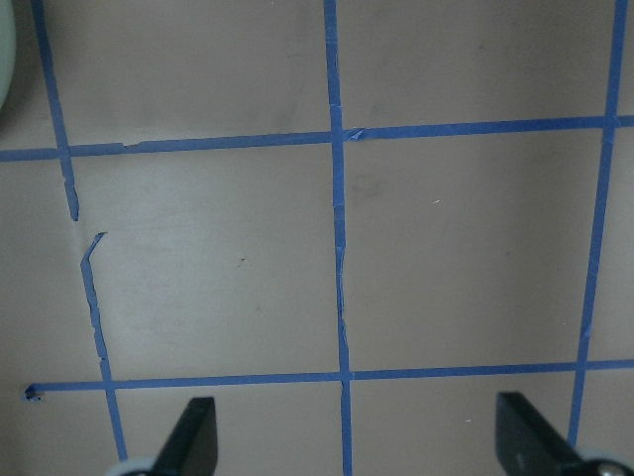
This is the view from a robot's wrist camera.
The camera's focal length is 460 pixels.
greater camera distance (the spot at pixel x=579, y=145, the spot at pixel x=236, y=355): spot at pixel x=236, y=355
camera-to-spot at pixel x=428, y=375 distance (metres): 0.470
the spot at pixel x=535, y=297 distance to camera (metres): 0.444
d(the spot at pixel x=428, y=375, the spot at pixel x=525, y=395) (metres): 0.105
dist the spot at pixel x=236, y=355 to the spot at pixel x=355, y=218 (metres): 0.184
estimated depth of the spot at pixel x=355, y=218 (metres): 0.424
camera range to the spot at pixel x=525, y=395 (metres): 0.475
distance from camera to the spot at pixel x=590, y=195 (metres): 0.416
